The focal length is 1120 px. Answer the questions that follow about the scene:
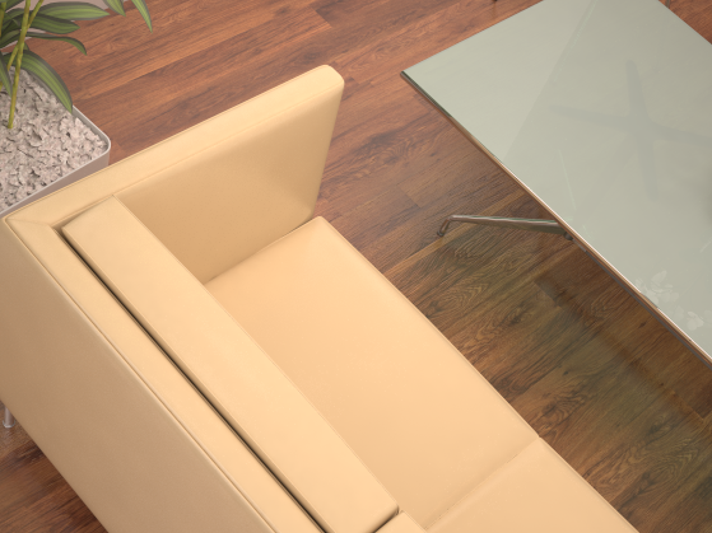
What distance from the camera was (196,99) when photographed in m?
3.51

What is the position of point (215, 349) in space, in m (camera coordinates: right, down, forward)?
(-0.25, 0.15, 1.96)

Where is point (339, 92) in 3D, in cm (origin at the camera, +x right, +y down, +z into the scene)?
(-4, -38, 253)

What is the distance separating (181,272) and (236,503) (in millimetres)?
443

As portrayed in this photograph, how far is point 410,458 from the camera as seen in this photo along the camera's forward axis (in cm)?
242

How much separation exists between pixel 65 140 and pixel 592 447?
5.35 feet

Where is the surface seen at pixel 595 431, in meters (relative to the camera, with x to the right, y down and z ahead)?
(0.66, 0.46, 3.14)

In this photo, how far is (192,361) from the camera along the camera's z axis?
195 cm

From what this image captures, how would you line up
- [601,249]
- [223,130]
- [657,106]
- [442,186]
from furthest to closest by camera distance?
[442,186] → [657,106] → [601,249] → [223,130]

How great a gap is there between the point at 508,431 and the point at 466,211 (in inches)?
44.1

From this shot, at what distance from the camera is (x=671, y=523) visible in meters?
3.02

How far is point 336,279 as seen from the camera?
267cm

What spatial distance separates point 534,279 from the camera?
343 cm

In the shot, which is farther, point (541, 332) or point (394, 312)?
point (541, 332)

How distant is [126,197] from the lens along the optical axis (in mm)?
2185

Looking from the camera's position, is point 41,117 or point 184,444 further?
point 41,117

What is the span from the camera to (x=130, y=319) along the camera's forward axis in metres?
1.99

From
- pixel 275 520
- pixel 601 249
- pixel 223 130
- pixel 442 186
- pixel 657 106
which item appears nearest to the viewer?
pixel 275 520

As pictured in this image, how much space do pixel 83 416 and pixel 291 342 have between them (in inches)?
21.2

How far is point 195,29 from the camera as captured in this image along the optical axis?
370cm

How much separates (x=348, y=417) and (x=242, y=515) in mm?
619

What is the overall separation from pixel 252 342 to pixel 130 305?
0.23 meters

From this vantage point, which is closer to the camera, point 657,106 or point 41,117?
point 41,117
